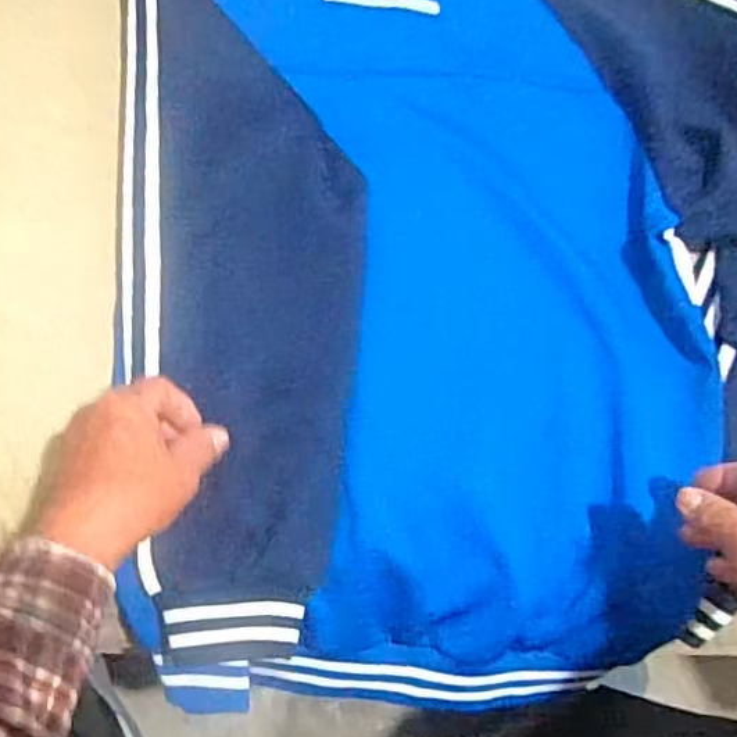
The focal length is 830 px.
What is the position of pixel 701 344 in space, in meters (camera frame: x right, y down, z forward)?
(0.245, -0.009, 0.654)

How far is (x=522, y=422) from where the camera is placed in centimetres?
62.9

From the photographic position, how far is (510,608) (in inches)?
23.59

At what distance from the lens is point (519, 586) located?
0.603 meters

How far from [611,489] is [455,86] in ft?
1.149

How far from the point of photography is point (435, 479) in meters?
0.617

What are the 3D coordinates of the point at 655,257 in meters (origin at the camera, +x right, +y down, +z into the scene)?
(0.215, -0.075, 0.676)

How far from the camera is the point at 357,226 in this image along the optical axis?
64.7 centimetres

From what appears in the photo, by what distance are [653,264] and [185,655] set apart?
0.458m

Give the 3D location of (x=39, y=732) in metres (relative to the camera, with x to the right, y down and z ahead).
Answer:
(-0.158, 0.176, 0.362)

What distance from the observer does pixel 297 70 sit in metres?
0.721

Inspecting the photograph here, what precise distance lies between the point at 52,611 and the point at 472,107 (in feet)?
1.703

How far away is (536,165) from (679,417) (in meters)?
0.226

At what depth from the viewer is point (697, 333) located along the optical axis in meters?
0.659

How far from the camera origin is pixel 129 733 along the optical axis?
75.2cm

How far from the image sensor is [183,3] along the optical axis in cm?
71.8
